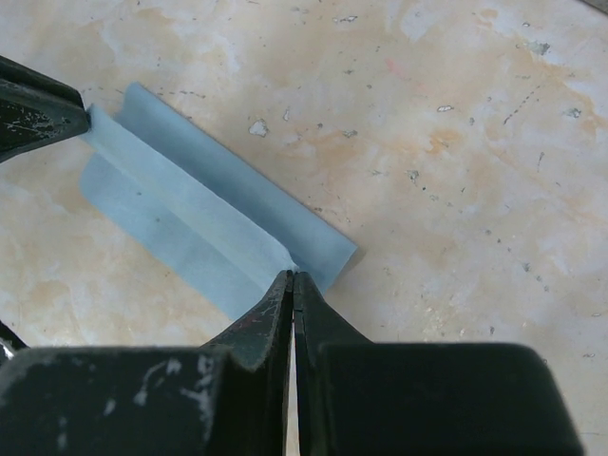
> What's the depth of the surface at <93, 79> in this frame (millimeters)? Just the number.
191
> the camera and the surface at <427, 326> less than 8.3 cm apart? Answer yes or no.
no
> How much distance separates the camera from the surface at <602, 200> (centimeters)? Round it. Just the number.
15
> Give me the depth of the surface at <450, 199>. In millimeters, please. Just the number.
164
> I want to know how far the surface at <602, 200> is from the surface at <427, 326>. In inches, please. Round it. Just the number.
4
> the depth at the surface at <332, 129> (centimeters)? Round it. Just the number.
17
